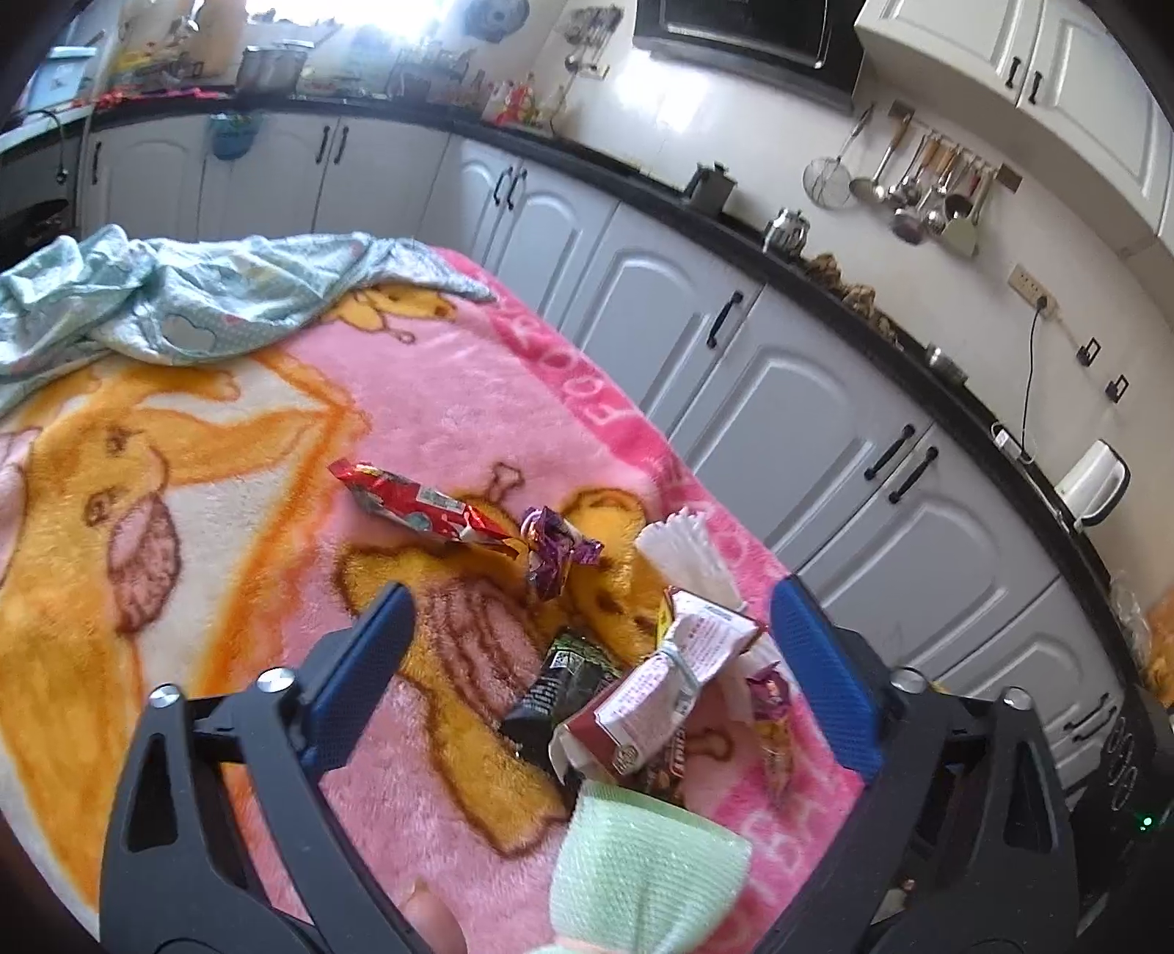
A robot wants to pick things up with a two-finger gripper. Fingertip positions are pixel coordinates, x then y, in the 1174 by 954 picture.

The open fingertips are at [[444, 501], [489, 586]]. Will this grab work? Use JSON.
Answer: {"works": false, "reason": "blocked"}

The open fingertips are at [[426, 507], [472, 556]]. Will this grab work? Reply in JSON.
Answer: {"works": false, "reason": "too_narrow"}

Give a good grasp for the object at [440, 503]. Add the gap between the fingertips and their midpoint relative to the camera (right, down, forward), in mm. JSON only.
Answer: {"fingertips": [[384, 549], [414, 474]], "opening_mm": 57, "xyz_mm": [-101, 23, 230]}

